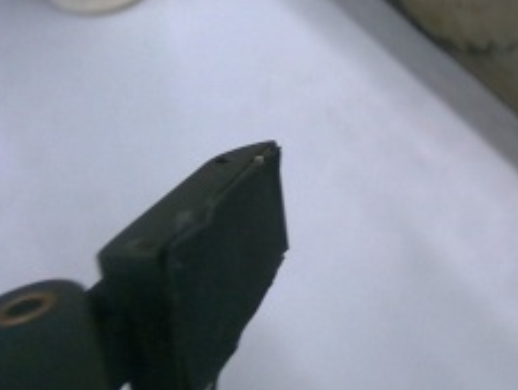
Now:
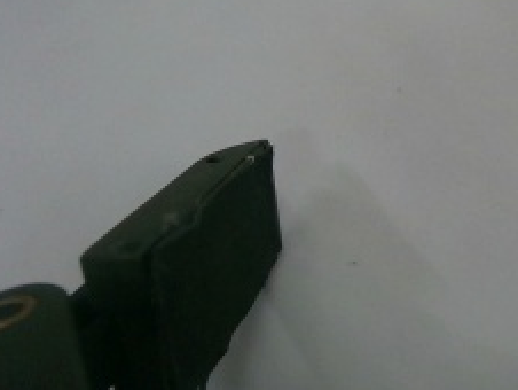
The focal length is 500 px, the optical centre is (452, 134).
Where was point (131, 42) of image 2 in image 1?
out of view
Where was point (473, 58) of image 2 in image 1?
out of view
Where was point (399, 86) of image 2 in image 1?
out of view
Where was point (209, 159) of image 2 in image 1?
on the gripper
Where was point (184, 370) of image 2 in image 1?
on the gripper
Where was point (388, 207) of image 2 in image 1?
out of view
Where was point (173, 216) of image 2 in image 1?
on the gripper
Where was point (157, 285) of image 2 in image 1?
on the gripper
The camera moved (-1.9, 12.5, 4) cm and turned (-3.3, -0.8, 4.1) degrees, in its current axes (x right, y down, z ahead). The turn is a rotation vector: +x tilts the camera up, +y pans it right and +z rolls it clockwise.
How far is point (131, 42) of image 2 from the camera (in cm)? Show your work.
Match in image 1: out of view, so can't triangulate
Depth by eye ≈ 12.2 cm
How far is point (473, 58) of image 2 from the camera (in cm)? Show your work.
Match in image 1: out of view, so can't triangulate
Depth by eye ≈ 11.9 cm
